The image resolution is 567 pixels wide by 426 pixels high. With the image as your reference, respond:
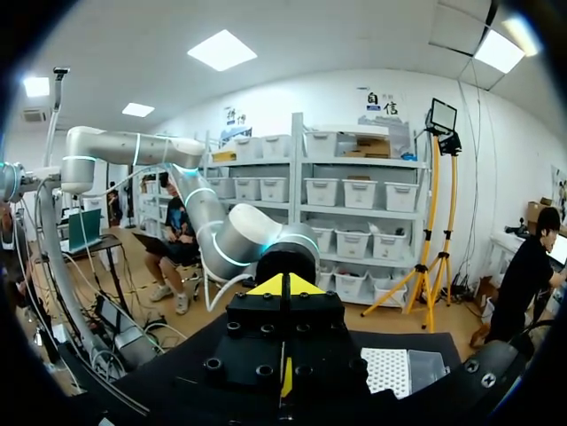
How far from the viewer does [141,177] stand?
314.0cm

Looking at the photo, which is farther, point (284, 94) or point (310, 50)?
point (284, 94)

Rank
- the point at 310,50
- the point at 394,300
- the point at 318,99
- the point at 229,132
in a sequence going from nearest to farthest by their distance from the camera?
1. the point at 394,300
2. the point at 310,50
3. the point at 318,99
4. the point at 229,132

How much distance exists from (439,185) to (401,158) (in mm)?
656

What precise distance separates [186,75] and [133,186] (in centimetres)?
378.9

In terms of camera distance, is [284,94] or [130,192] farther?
[130,192]

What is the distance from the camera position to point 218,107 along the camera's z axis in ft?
8.523

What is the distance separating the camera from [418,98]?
1467 millimetres

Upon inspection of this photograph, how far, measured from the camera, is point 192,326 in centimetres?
116.7

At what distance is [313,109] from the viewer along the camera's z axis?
2000mm

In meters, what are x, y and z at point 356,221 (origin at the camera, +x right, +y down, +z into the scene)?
(0.675, 0.138, 1.729)

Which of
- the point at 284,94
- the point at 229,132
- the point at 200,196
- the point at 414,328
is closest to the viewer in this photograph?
the point at 200,196

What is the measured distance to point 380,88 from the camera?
164.4 cm

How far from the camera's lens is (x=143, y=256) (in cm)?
232.3

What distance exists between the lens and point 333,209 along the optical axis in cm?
151.3

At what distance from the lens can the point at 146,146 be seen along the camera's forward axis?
0.416 meters

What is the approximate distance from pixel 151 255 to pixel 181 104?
9.372ft

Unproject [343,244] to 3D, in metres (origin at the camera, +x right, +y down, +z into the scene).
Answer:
(0.463, 0.307, 1.474)

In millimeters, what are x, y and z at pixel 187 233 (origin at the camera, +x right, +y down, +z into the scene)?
(-916, 245, 1536)

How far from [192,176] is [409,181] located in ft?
6.141

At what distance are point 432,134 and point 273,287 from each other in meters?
1.573

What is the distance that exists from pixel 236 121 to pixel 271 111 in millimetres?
574

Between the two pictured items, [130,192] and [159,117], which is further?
[130,192]
